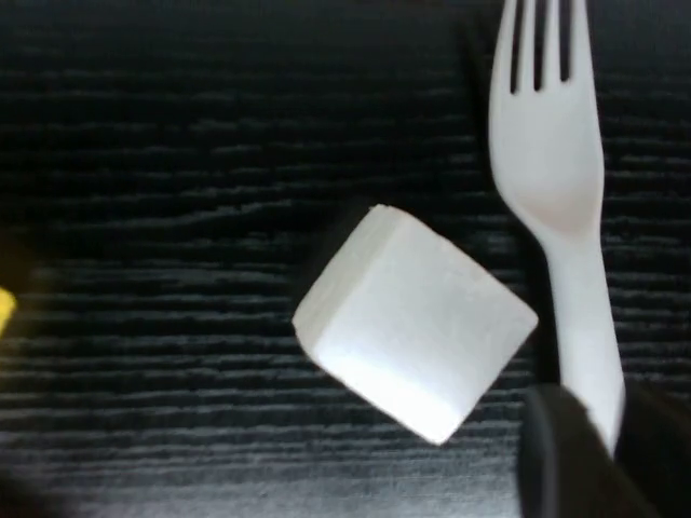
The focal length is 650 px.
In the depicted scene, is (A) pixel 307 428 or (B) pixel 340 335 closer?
(B) pixel 340 335

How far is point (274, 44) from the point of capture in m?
0.152

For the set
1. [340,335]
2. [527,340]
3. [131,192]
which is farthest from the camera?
[527,340]

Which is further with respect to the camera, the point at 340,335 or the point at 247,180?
the point at 247,180

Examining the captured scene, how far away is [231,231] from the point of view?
15.6 centimetres

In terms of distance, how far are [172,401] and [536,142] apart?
111 millimetres

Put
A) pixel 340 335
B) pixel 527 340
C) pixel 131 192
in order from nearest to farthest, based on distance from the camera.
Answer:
pixel 340 335
pixel 131 192
pixel 527 340

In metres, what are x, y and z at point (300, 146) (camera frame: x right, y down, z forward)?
(-0.010, -0.029, 0.156)

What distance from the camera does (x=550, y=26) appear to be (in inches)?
6.41

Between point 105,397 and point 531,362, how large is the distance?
109 mm

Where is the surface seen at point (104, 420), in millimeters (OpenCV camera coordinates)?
(-56, 36, 156)

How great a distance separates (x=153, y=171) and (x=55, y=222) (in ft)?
0.081

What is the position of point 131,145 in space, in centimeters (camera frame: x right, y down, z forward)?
(-4.8, -2.8, 14.9)

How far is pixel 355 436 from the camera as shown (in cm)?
16.9

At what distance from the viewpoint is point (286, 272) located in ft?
0.523

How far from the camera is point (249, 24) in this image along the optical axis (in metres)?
0.151

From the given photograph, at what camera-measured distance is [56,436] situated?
15.5 cm

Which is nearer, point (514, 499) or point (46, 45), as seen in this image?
point (46, 45)

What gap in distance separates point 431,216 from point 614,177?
5.1 centimetres

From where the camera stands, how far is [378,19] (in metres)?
0.156

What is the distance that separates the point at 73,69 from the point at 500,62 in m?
0.100

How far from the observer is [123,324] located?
154 millimetres

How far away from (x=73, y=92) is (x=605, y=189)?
0.132m
